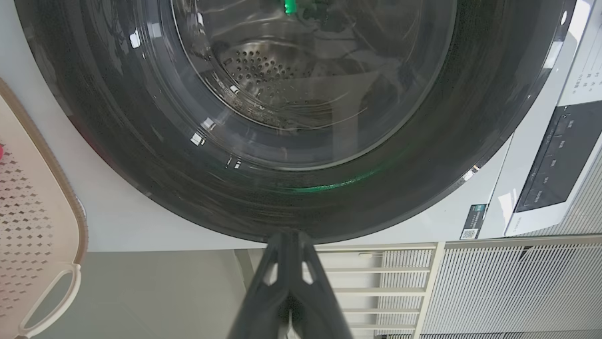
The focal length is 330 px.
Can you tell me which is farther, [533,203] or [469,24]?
[533,203]

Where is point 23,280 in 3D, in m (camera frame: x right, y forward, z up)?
(-0.408, 0.430, -0.160)

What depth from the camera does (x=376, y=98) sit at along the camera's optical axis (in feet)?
1.370

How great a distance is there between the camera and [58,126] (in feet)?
1.324

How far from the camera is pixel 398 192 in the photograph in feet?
1.337

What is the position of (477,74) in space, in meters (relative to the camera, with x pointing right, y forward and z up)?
(0.179, 0.345, 0.096)

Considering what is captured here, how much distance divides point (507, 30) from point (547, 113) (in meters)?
0.247

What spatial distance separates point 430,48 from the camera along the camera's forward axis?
1.207 feet

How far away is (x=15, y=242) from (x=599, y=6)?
88.7 centimetres

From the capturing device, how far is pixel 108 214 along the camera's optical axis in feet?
1.507

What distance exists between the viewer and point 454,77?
361mm

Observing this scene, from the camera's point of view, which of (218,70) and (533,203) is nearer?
(218,70)

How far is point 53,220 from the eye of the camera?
44.6 centimetres

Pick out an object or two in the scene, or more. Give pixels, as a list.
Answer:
- door (128,135)

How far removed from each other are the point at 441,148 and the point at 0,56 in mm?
539

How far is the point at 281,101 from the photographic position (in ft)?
1.434

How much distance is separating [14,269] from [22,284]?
2.9cm
